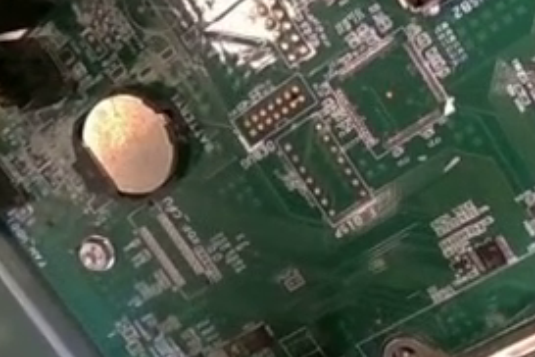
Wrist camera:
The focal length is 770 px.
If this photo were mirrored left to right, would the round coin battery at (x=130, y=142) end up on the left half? no
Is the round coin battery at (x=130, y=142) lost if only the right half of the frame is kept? yes
